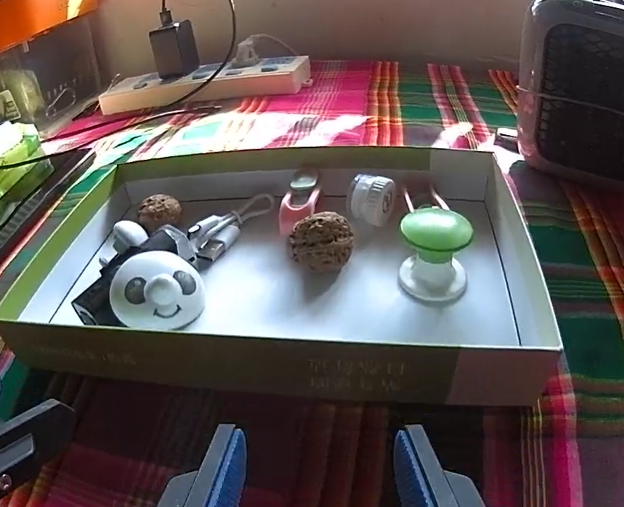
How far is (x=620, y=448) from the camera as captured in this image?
0.432 feet

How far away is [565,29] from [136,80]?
0.49 m

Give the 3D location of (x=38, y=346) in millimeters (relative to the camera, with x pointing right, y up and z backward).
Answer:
(-126, -38, -174)

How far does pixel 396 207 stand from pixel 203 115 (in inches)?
10.50

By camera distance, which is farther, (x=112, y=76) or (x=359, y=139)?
(x=112, y=76)

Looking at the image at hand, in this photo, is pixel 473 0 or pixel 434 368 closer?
pixel 434 368

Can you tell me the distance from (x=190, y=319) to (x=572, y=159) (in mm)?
258

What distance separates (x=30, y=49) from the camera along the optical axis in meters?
0.47

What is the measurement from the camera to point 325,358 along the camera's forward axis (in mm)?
145

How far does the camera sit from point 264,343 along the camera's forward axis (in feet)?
0.47

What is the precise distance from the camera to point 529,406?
15.2 cm

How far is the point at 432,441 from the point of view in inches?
5.81

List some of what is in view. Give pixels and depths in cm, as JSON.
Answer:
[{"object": "shallow open box", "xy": [247, 364], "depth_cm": 15.4}, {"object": "white panda-face gadget", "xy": [157, 292], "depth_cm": 18.8}, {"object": "orange tray", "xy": [14, 12], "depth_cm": 41.2}, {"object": "small heater", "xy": [603, 92], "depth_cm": 22.7}]

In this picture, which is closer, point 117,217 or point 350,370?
point 350,370

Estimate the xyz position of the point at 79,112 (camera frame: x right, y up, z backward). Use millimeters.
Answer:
(-323, 211, -550)

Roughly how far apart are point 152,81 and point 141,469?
475mm

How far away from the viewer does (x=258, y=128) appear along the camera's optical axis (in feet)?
1.24

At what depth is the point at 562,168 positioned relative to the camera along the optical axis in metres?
0.27
